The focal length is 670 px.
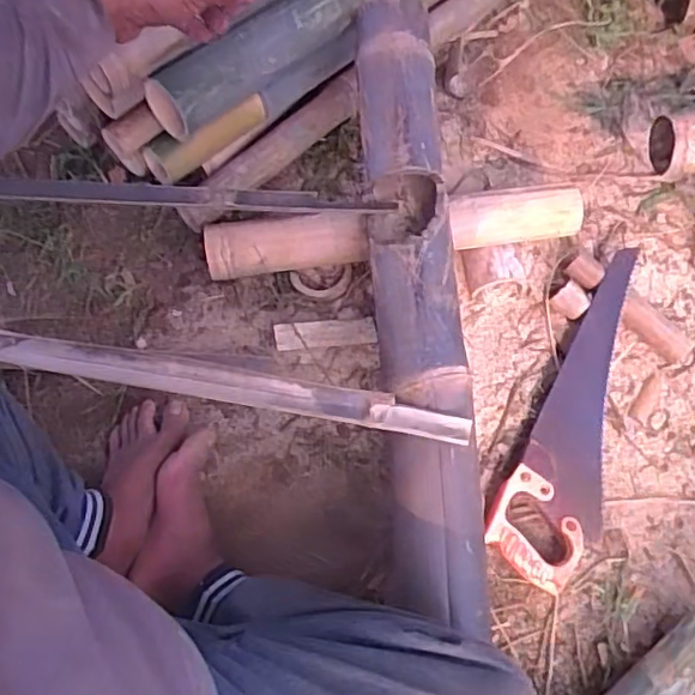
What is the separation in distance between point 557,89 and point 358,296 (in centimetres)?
54.9

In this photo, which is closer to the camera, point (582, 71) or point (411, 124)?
point (411, 124)

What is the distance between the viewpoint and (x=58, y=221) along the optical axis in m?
0.913

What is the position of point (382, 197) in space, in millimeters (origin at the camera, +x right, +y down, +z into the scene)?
(45, -191, 854)

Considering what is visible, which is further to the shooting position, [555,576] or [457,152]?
[457,152]

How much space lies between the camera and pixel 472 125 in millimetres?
1074

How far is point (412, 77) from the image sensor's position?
2.699 ft

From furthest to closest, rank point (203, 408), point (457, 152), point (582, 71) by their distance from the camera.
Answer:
point (582, 71)
point (457, 152)
point (203, 408)

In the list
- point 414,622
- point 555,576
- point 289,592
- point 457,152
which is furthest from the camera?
point 457,152

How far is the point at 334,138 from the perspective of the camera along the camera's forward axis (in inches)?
39.80

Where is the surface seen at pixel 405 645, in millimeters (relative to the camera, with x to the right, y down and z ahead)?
(49, 250, 559)

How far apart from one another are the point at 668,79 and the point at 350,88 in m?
0.570

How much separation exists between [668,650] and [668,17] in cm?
107.5

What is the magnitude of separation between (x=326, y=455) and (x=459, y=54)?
0.724 m

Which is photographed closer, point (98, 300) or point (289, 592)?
point (289, 592)

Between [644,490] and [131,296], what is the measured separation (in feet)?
2.338

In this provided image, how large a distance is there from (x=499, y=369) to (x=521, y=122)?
0.441 metres

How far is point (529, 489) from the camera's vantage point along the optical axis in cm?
80.9

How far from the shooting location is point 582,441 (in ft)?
2.790

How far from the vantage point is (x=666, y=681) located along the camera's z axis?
2.290ft

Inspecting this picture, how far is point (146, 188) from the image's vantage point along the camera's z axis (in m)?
0.835

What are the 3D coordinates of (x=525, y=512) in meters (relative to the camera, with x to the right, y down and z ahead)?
(0.218, 0.202, 0.820)

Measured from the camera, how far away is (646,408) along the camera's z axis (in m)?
0.894
